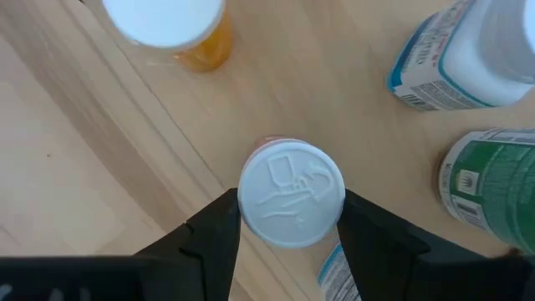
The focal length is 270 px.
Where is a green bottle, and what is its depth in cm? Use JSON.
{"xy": [493, 188], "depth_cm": 12.8}
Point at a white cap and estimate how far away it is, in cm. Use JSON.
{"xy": [291, 205], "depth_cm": 9.4}
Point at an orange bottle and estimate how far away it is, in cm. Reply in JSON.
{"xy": [176, 30], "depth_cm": 10.0}
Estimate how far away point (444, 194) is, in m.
0.17
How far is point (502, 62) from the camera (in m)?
0.10
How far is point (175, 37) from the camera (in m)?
0.10
